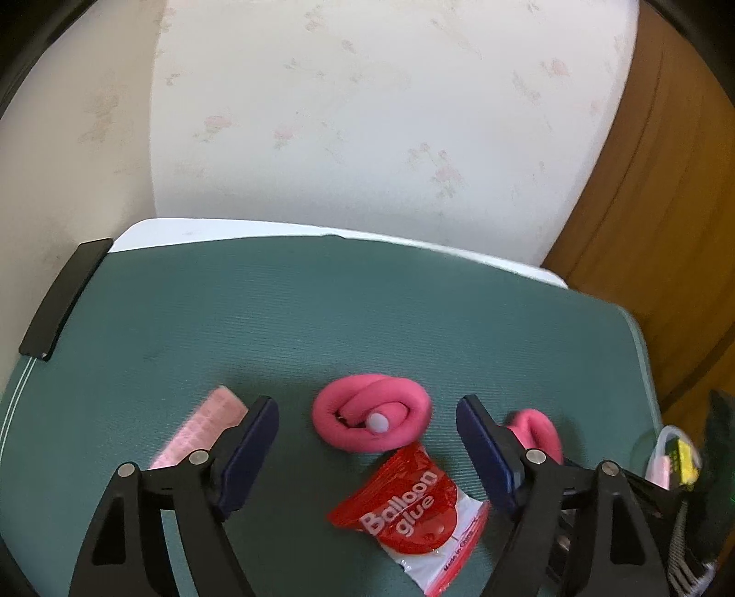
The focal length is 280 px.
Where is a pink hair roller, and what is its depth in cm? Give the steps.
Position in the image: (394, 407)
Endpoints: (312, 413), (431, 413)
Size in pixels = 431 − 312 = 119 px
Physical size ≈ 6.6 cm
Distance = focal length × physical size ÷ size in pixels = 280 × 6.6 ÷ 119 = 15.5 cm
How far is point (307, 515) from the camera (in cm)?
12.5
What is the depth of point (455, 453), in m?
0.16
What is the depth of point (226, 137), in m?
0.33
